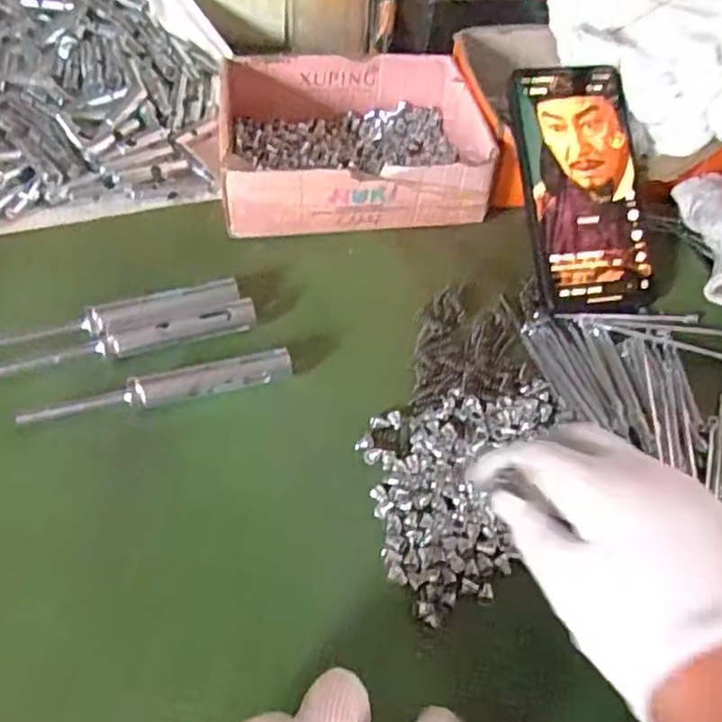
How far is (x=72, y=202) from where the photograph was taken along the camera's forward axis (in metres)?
0.455

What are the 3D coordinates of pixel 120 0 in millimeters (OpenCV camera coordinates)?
(-212, -318, 597)

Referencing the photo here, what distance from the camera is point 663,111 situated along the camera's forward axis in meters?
0.433

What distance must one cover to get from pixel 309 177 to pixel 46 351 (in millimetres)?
183

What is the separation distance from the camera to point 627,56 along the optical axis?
0.446 m

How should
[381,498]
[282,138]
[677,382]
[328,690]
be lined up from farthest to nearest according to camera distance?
[282,138], [677,382], [381,498], [328,690]

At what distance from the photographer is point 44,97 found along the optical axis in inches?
20.08

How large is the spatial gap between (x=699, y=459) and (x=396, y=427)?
0.165 meters

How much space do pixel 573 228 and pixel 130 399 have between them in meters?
0.283

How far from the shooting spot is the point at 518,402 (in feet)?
1.253

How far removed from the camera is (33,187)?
45.5 cm

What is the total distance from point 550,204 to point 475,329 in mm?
93

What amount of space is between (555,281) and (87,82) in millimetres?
382

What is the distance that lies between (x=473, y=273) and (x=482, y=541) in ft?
0.593

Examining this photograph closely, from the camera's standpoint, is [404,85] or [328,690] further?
[404,85]

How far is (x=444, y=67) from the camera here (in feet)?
1.665

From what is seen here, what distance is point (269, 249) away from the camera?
1.464 ft

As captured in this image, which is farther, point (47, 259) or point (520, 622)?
point (47, 259)

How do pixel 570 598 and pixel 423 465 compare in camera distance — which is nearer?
pixel 570 598

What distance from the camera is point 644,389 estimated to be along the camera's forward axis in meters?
0.390

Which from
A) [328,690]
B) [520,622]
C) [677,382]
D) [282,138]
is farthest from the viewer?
[282,138]

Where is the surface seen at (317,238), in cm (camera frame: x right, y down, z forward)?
(-2.9, -8.2, 45.4)

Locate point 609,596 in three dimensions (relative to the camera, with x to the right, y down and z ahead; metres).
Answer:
(0.092, 0.087, 0.252)
